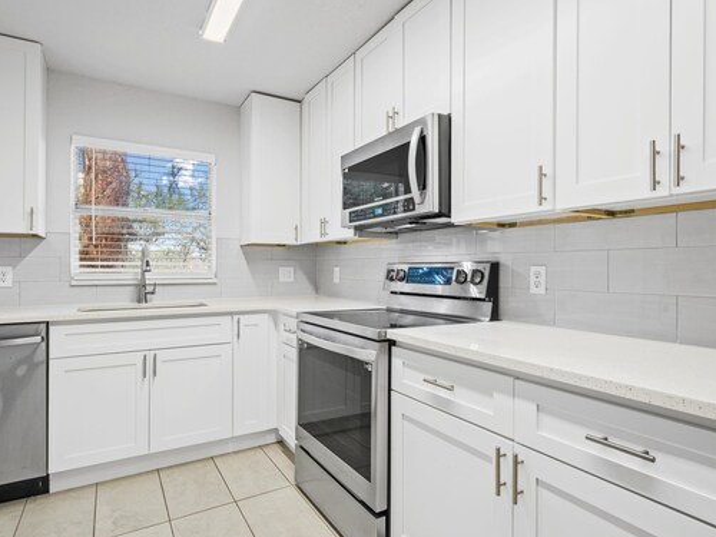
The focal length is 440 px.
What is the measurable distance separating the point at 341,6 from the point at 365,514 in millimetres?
2274

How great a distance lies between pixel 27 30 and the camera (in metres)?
2.28

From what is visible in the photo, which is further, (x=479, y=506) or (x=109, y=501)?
(x=109, y=501)

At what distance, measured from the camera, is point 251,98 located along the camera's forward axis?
308 cm

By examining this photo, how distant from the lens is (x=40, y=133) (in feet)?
7.91

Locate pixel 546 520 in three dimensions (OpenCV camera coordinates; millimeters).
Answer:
(470, 632, 1094)

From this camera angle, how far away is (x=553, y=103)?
147 centimetres

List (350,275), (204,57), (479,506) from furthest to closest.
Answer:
(350,275)
(204,57)
(479,506)

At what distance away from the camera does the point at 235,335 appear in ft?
8.62

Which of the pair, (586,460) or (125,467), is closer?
(586,460)

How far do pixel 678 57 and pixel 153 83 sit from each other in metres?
2.89

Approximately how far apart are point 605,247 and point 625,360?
0.57m

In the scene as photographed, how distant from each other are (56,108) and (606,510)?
338 cm

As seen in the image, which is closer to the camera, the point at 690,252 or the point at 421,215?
the point at 690,252

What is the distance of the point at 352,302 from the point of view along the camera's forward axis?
292cm

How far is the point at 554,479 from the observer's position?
1.08 meters

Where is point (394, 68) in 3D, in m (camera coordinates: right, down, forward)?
(0.18, -0.99, 2.21)

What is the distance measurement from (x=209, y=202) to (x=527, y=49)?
2387mm

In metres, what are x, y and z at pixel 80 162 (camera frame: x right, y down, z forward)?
(-1.80, -0.69, 2.80)

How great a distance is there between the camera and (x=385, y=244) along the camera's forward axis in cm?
277

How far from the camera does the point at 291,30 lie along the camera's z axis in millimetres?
2336

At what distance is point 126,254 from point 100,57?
120 centimetres

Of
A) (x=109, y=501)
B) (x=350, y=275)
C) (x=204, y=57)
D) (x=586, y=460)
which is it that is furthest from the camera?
(x=350, y=275)
